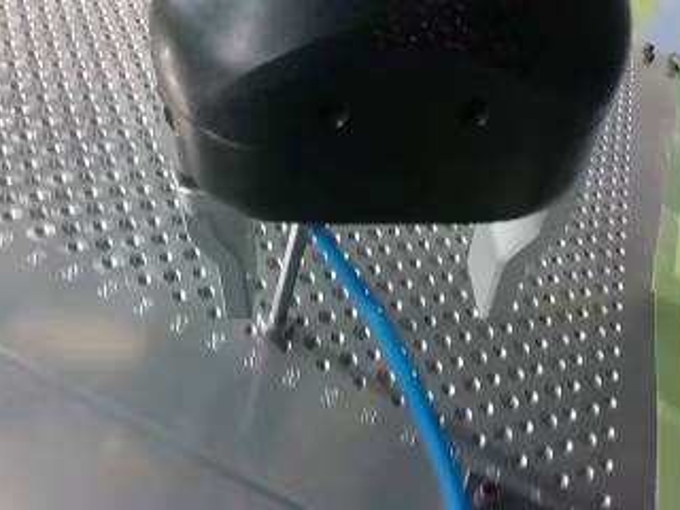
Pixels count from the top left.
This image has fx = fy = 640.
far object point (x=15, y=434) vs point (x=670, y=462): Point (x=670, y=462)
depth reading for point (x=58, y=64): 17.6in
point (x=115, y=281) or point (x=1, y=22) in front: Point (x=115, y=281)
